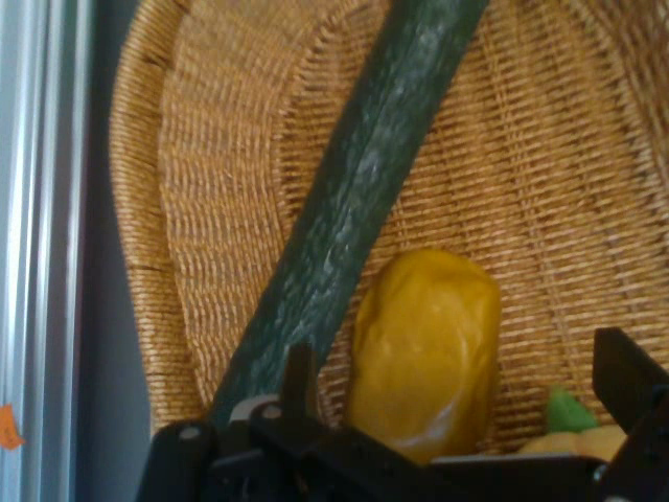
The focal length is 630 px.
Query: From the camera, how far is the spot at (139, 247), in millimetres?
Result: 270 mm, roughly.
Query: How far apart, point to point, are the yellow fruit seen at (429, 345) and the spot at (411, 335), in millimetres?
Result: approx 8 mm
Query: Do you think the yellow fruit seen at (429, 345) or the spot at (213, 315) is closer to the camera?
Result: That's the yellow fruit seen at (429, 345).
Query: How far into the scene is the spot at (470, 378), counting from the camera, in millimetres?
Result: 241 mm.
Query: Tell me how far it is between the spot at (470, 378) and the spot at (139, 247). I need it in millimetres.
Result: They're about 146 mm apart.
